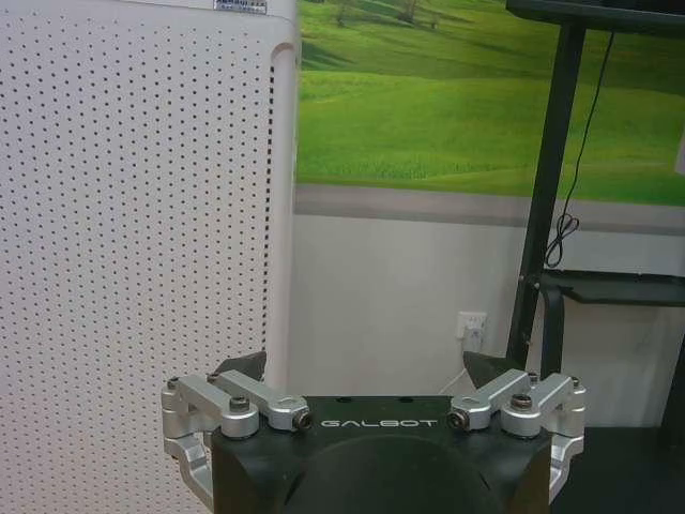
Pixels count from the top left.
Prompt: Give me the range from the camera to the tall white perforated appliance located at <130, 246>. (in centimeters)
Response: 62.3

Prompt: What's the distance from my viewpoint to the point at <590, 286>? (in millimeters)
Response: 1010

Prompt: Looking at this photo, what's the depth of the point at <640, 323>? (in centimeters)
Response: 126.5

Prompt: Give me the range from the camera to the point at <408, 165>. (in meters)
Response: 1.128

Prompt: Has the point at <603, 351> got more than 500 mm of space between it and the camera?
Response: Yes

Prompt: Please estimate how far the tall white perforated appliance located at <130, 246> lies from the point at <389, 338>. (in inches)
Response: 31.8

